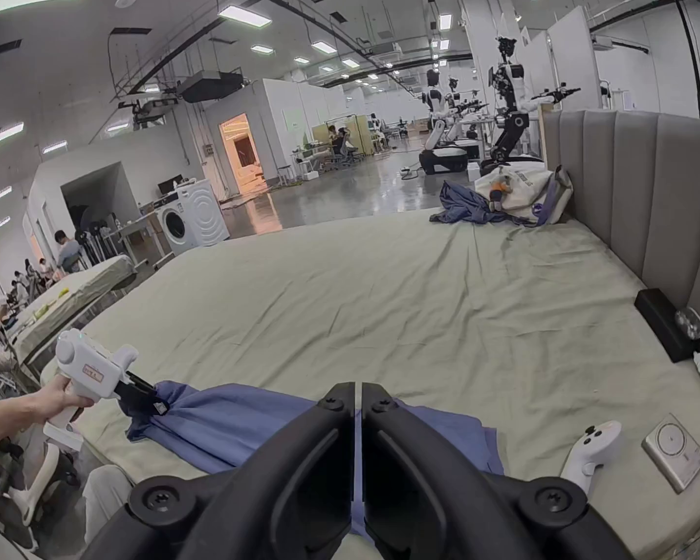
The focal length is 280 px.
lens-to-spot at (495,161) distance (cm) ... 218
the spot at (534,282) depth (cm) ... 50
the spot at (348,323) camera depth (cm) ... 56
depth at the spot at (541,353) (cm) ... 35
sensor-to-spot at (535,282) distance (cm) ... 50
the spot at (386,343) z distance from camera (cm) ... 48
